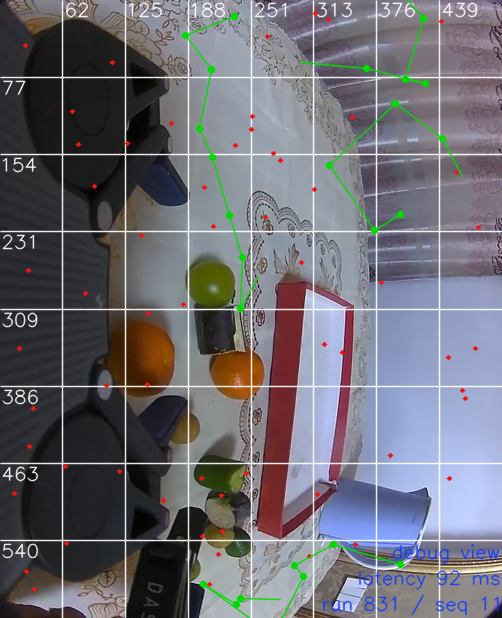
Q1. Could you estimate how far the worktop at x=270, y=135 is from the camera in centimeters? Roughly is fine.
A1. 31

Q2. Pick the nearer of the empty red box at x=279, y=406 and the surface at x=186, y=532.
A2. surface at x=186, y=532

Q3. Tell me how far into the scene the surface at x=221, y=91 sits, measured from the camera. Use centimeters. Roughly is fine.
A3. 23

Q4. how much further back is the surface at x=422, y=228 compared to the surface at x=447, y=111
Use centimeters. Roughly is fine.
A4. 46

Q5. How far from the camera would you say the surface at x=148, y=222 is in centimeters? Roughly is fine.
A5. 18

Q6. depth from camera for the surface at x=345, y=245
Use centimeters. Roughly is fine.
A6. 52

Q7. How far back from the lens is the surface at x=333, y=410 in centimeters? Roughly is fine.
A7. 42

